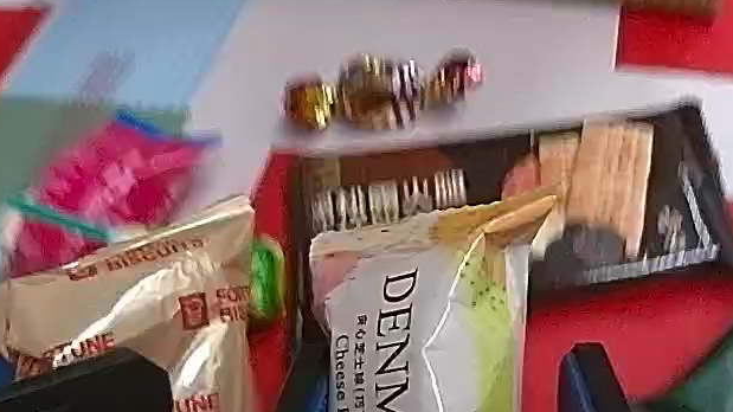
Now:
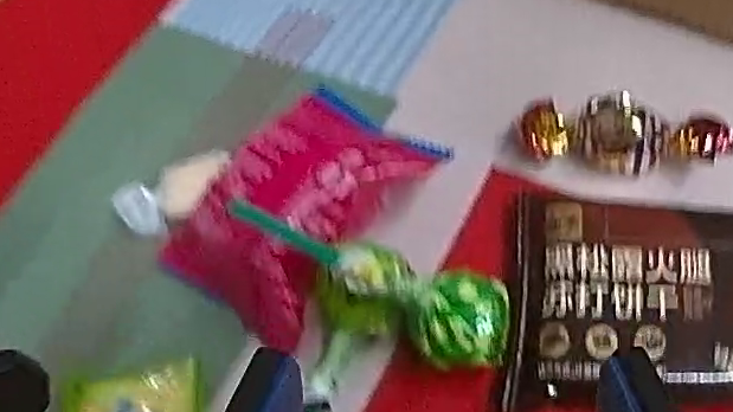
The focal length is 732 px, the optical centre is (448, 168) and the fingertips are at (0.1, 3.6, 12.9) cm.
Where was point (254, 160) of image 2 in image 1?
[58, 180]
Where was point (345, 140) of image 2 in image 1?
[127, 146]
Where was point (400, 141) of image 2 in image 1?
[179, 139]
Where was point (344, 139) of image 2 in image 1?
[126, 146]
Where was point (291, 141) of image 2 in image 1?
[87, 158]
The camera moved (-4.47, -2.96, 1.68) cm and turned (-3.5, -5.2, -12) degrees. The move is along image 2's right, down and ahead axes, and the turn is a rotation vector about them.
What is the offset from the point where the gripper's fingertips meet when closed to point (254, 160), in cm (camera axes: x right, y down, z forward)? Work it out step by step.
Same point in image 1: (58, 180)
Lens distortion: too large to triangulate
Depth by eye ≈ 19.2 cm
Right of the camera = (x - centre x) · depth / focal length = (254 - 448) · 19.2 / 732 = -5.1 cm
Down from the camera = (y - centre y) · depth / focal length = (160 - 168) · 19.2 / 732 = -0.2 cm
From the fingertips = (right, down, depth) - fingertips = (-5.1, -0.2, 19.2) - (0.1, 3.6, 12.9) = (-5.2, -3.8, 6.3) cm
Would closing now pinch that exact spot? no
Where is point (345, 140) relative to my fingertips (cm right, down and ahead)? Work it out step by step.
Same point in image 1: (127, 146)
Lens distortion: too large to triangulate
Depth by eye ≈ 19.6 cm
Right of the camera = (x - centre x) · depth / focal length = (345 - 448) · 19.6 / 732 = -2.8 cm
Down from the camera = (y - centre y) · depth / focal length = (140 - 168) · 19.6 / 732 = -0.7 cm
From the fingertips = (right, down, depth) - fingertips = (-2.8, -0.7, 19.6) - (0.1, 3.6, 12.9) = (-2.9, -4.3, 6.7) cm
Would closing now pinch that exact spot? no
